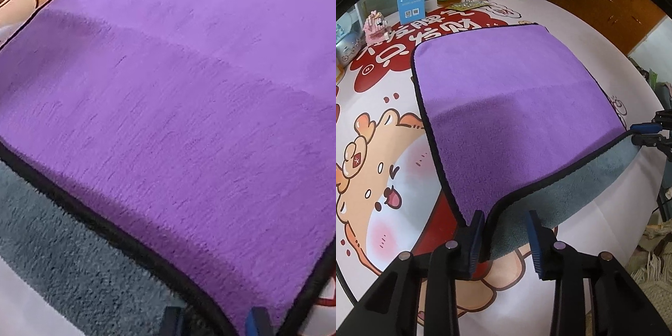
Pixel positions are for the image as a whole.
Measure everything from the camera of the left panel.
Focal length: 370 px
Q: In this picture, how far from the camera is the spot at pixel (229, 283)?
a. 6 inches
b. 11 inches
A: a
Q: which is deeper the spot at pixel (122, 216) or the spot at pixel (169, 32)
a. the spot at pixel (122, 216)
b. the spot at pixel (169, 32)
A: b
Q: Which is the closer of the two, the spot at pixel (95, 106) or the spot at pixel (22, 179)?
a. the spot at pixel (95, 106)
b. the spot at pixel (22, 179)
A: b
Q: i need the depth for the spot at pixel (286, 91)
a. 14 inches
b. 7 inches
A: b
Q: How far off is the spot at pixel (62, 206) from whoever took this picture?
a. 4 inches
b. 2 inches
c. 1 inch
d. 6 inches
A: d
